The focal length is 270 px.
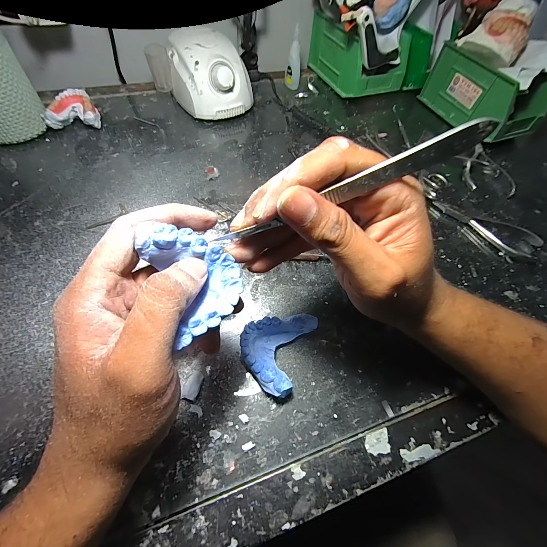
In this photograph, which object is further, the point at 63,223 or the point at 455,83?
the point at 455,83

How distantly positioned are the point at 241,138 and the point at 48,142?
26.4 centimetres

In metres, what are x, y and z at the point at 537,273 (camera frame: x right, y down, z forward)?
(0.297, 0.000, 0.301)

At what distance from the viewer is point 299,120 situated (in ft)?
1.417

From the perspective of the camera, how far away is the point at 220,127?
41.4cm

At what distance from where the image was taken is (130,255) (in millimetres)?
137

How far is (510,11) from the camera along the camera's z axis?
375 mm

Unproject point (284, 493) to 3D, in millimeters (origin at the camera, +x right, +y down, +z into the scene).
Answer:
(8, 154, 187)

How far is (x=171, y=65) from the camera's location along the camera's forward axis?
39.4 cm

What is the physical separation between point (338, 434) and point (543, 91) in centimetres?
57.6

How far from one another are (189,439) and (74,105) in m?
0.459

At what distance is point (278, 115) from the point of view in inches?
17.51

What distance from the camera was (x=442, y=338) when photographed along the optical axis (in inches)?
6.93

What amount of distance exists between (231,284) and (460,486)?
112.2 centimetres

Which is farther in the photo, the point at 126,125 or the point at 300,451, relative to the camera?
the point at 126,125

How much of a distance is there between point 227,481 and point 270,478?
0.101 ft

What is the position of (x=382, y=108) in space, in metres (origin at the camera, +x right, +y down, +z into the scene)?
(0.192, -0.290, 0.472)

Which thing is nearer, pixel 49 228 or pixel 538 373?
pixel 538 373

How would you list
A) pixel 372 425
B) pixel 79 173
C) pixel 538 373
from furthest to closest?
pixel 79 173, pixel 372 425, pixel 538 373

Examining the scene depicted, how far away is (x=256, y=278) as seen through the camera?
0.274 metres

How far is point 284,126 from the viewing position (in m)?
0.427

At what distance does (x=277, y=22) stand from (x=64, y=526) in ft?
2.237

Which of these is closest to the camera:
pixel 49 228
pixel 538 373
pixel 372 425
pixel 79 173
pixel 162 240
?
pixel 162 240
